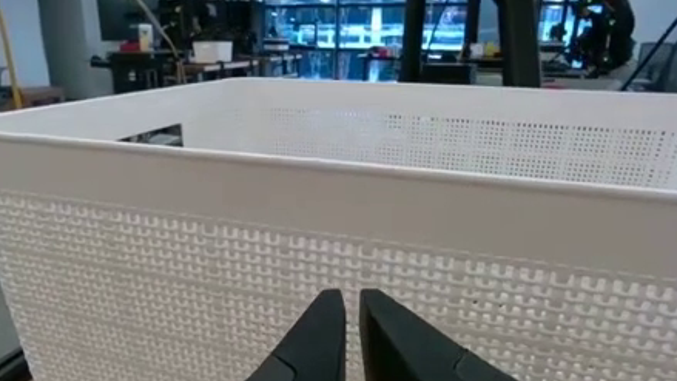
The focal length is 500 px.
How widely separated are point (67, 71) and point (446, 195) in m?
5.671

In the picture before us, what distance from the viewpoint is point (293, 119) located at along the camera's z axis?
0.438 metres

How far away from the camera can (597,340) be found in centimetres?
14.2

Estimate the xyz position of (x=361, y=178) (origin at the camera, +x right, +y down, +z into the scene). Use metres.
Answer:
(0.006, -0.003, 0.144)

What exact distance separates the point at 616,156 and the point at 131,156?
346 millimetres

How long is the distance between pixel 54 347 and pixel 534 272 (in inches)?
7.92

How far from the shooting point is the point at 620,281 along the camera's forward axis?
5.31 inches

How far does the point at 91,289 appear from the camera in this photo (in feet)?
0.629

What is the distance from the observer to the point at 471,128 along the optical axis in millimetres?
407

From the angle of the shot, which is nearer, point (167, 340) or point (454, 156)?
point (167, 340)

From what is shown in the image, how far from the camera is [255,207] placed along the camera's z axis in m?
0.157

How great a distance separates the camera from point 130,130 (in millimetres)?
304

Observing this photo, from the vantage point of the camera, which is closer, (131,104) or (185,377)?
(185,377)

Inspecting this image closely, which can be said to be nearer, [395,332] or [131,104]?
[395,332]

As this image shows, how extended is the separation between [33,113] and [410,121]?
278mm

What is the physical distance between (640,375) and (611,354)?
1.0 centimetres

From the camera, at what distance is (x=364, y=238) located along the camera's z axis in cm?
15.0

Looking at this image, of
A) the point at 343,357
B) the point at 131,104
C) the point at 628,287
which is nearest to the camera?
the point at 343,357

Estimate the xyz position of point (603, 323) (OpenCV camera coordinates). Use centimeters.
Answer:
(7.2, 3.6, 14.0)

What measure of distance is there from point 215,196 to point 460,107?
0.951 feet

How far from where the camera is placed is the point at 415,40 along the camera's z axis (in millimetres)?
1198

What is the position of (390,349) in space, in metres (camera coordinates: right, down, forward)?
(0.008, 0.025, 0.079)

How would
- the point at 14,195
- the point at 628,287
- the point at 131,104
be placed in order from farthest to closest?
the point at 131,104, the point at 14,195, the point at 628,287
